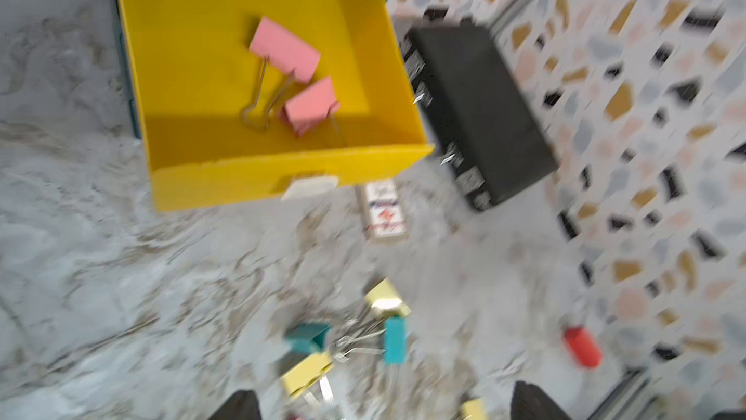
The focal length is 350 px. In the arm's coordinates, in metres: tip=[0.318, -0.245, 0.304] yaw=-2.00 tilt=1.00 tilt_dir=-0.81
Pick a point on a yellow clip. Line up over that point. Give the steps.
Yellow clip: at (474, 413)
Spot straight below the gripper: (229, 386)
Gap right in the picture: about 0.291 m
Gap up in the picture: about -0.033 m
Picture right, in the arm's axes = (cos(yaw), sin(yaw)) = (cos(-2.00), sin(-2.00)) = (-0.416, -0.909)
Picture up, in the arm's axes = (-sin(yaw), cos(yaw)) = (0.909, -0.416)
Move = gap right * picture right + gap up * picture up = 0.291 * (-0.416, -0.909) + (-0.033) * (0.909, -0.416) = (-0.151, -0.251) m
Target = tip + move = (0.318, -0.245) + (-0.151, -0.251) = (0.167, -0.496) m
Length of the move = sqrt((-0.151)^2 + (-0.251)^2) = 0.293 m
Lined up to begin with (within 0.02 m)? 0.293 >= 0.02, so no
